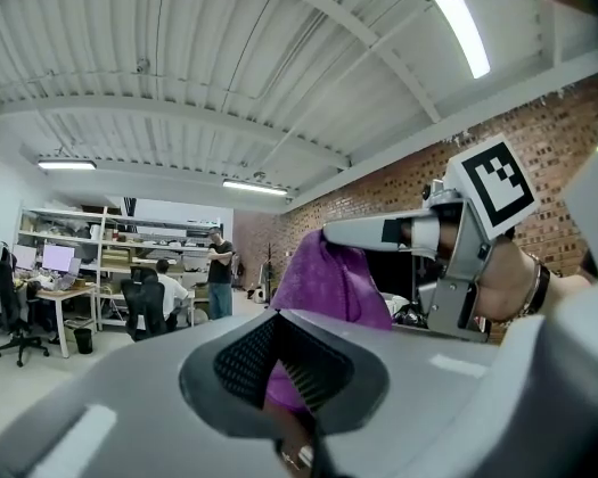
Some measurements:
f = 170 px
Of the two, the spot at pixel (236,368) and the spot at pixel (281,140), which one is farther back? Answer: spot at pixel (281,140)
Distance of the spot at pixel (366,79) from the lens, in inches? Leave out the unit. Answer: 60.6
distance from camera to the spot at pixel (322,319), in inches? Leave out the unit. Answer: 3.8
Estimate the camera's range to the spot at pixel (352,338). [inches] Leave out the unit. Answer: 3.0
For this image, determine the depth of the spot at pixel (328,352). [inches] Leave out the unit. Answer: 2.8
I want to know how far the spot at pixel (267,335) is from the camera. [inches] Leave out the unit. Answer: 3.6
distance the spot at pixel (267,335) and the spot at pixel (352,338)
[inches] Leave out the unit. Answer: 1.8
